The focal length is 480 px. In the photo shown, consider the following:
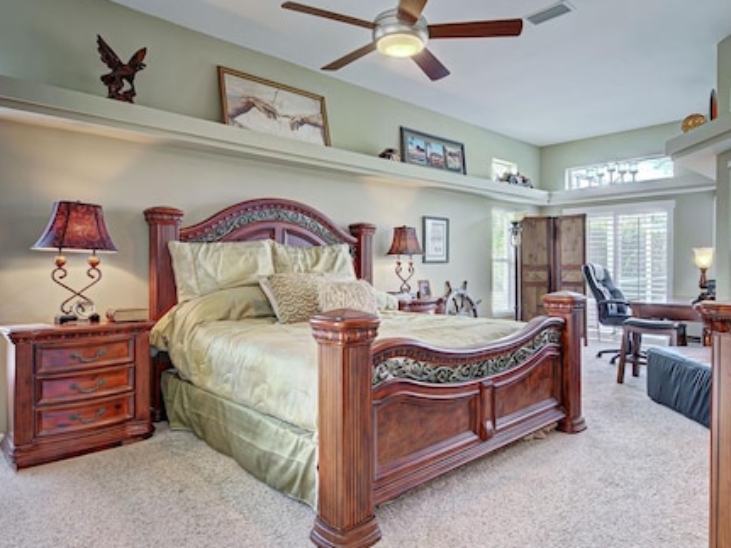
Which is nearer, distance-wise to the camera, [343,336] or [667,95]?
[343,336]

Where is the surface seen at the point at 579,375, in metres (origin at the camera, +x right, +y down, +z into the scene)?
(1.49, 0.70, 3.28)

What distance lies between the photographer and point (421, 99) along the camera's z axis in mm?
5542

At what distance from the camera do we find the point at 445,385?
2461mm

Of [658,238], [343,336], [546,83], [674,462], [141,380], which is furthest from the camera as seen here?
[658,238]

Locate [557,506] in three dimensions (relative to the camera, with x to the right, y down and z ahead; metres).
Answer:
(0.92, 1.10, 2.28)

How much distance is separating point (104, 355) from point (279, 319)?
110 cm

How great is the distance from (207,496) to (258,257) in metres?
1.95

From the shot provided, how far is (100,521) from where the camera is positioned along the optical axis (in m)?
2.24

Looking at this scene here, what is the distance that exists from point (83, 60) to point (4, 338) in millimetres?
1989

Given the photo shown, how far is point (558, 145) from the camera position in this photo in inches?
302

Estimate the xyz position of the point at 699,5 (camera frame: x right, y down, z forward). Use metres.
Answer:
(2.54, -2.03, 3.46)

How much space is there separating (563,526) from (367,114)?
4.33 m

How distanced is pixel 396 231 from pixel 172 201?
2349 mm

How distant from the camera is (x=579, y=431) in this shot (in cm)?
323

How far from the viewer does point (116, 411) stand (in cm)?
315

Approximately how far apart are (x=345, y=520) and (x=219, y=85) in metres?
3.59

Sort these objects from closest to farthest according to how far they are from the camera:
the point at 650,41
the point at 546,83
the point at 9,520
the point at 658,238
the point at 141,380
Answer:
the point at 9,520
the point at 141,380
the point at 650,41
the point at 546,83
the point at 658,238

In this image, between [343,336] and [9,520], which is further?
[9,520]

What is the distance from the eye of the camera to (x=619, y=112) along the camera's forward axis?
19.7ft

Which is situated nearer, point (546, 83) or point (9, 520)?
point (9, 520)

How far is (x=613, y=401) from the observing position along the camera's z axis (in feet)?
13.0

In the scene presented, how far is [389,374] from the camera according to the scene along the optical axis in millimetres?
2215
